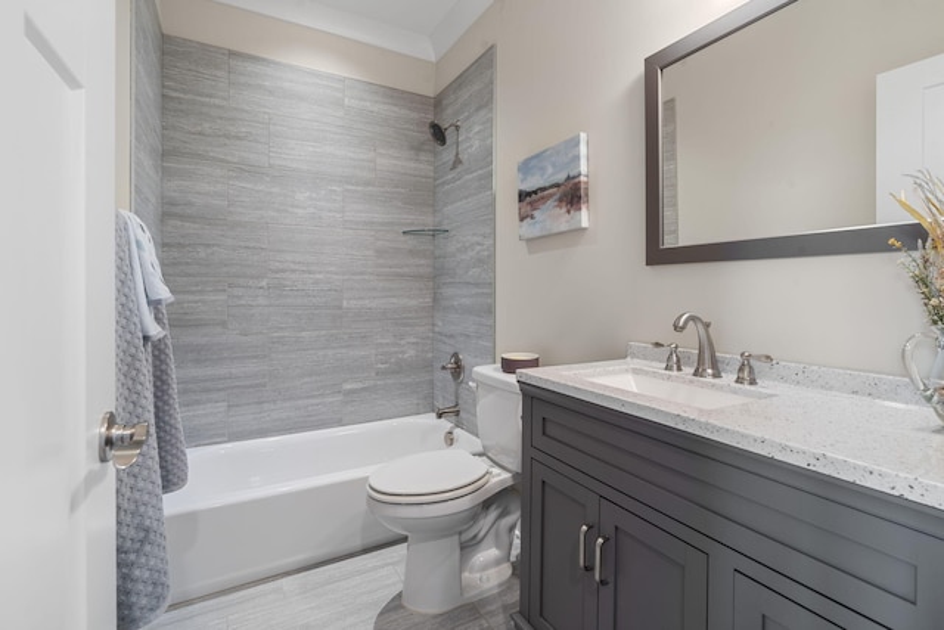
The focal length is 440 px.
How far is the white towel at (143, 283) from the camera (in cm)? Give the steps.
Endpoints: (132, 212), (157, 340)
Physical span ≈ 36.9 cm
Apparent span = √((157 − 132)² + (340 − 212)²) = 130 px
Depth = focal length × physical span ÷ apparent span = 440 × 36.9 ÷ 130 = 124.9 cm
